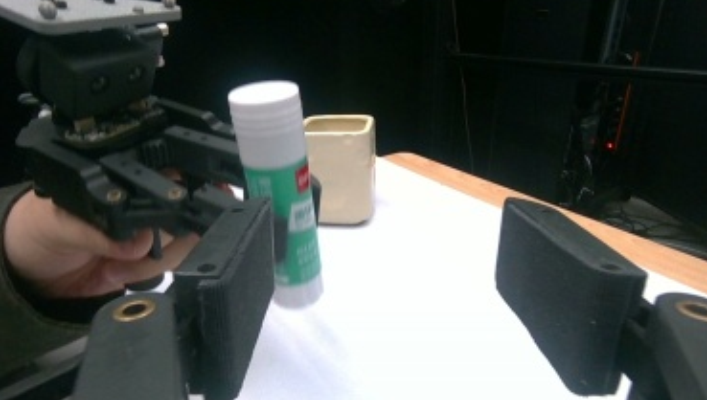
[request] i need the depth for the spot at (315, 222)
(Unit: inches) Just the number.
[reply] 6.9
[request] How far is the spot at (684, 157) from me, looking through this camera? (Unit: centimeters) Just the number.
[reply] 169.9
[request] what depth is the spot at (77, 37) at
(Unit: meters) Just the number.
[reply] 0.172
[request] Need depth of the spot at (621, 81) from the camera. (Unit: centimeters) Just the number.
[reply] 104.1
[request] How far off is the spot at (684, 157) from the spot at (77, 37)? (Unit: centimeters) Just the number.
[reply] 210.6
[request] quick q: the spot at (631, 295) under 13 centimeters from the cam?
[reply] yep
